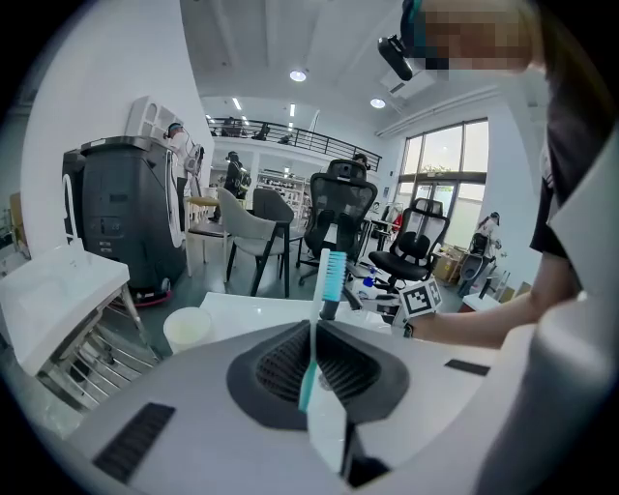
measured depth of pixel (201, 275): 1.133 m
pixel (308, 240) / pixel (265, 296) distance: 0.597 m
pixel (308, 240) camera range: 1.289 m
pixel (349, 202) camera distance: 1.087 m
